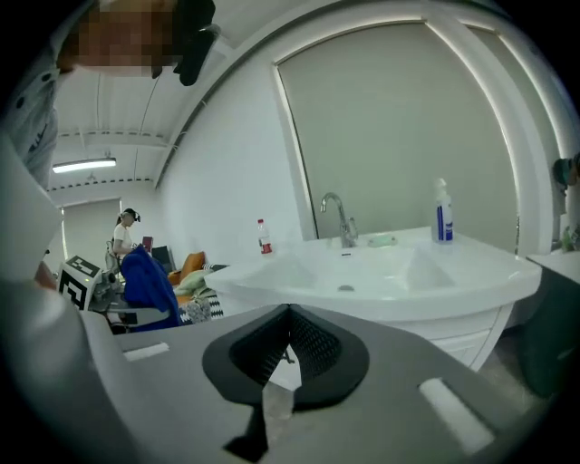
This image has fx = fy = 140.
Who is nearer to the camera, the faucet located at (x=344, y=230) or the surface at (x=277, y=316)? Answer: the surface at (x=277, y=316)
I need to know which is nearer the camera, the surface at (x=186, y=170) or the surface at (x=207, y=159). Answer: the surface at (x=207, y=159)
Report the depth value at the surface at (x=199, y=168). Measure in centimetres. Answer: 135.5 cm
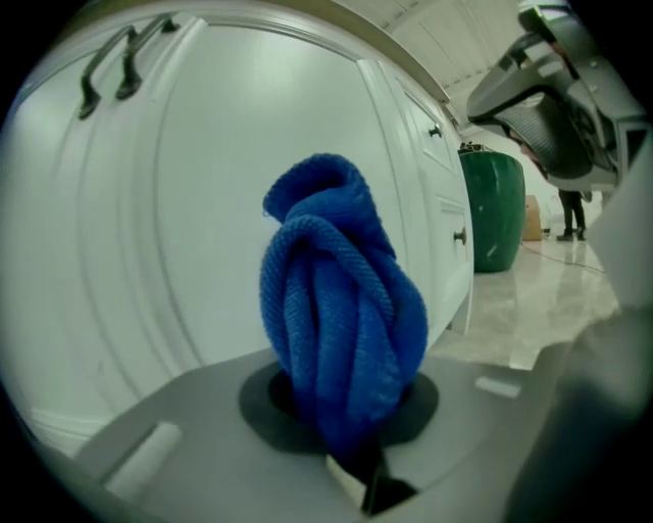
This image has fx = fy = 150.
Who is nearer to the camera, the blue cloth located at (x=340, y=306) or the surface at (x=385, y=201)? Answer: the blue cloth located at (x=340, y=306)
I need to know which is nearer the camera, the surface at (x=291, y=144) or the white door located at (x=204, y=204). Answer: the white door located at (x=204, y=204)
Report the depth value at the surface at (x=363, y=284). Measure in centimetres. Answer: 6.0 cm
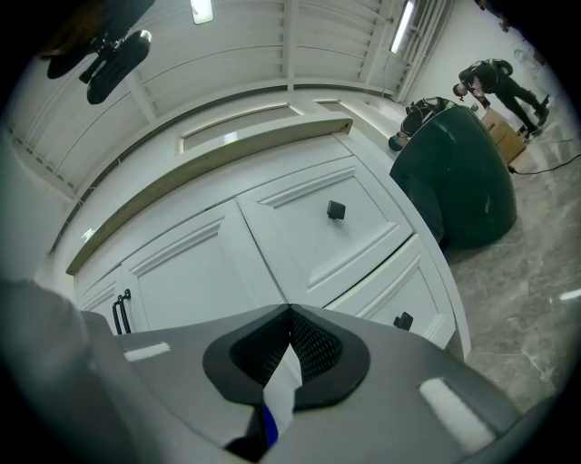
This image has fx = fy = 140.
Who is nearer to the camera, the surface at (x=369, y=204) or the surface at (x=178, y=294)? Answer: the surface at (x=178, y=294)
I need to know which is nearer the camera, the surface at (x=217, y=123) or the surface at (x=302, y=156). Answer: the surface at (x=302, y=156)
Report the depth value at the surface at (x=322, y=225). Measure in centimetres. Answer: 22.2 cm
